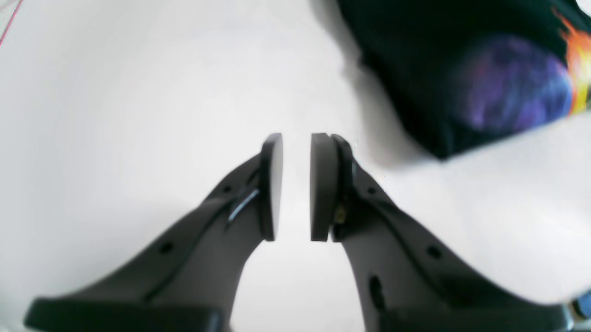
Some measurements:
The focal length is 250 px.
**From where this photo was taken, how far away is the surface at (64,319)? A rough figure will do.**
The camera is 4 cm from the surface at (64,319).

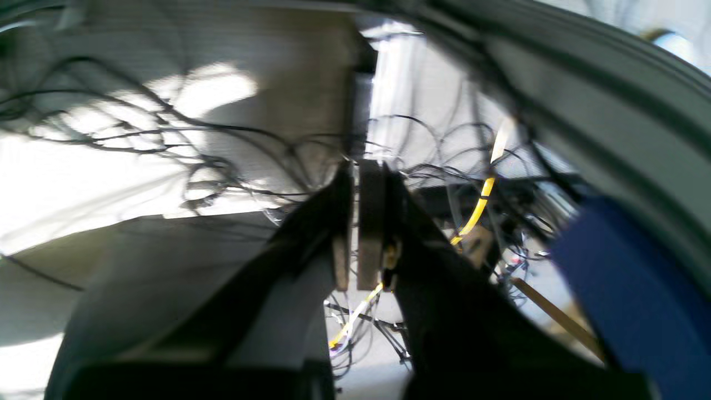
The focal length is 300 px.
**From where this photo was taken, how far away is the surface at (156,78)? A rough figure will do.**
The camera is 66 cm from the surface at (156,78).

